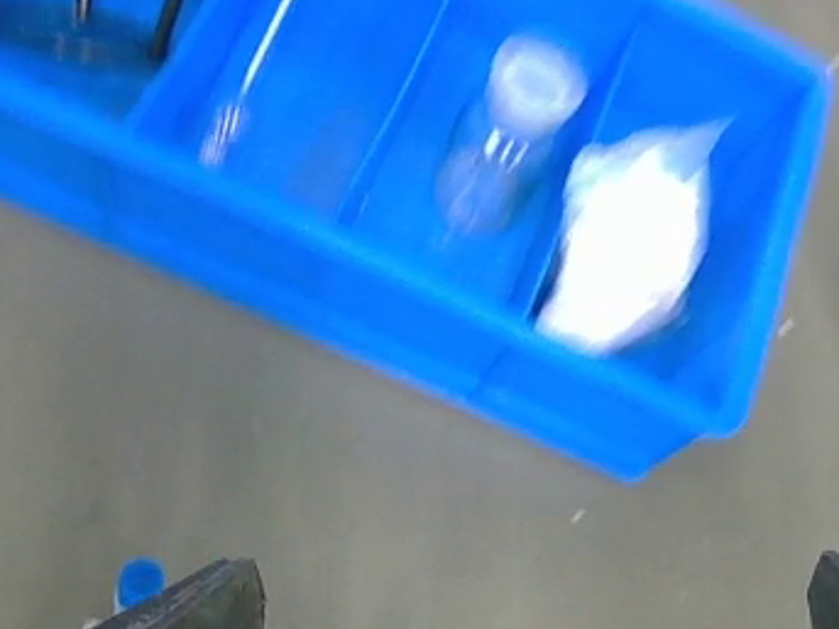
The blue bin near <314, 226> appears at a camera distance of 33.6cm.
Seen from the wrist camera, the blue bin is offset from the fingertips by 7.8cm to the left.
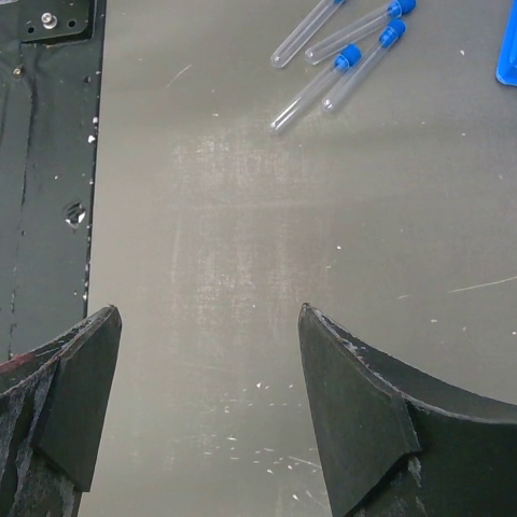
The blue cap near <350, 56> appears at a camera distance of 31.1cm.
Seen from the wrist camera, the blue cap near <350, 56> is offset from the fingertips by 10.2cm to the right.
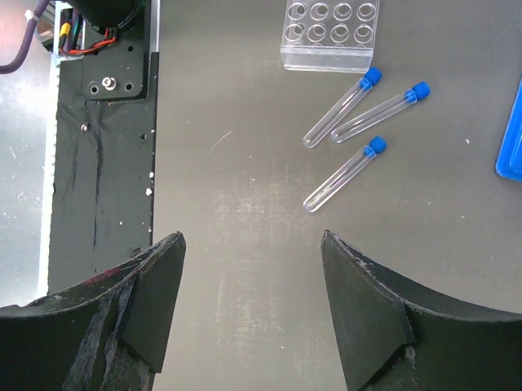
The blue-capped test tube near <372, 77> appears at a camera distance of 27.3cm.
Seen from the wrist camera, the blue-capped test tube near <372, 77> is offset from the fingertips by 10.0cm to the right.
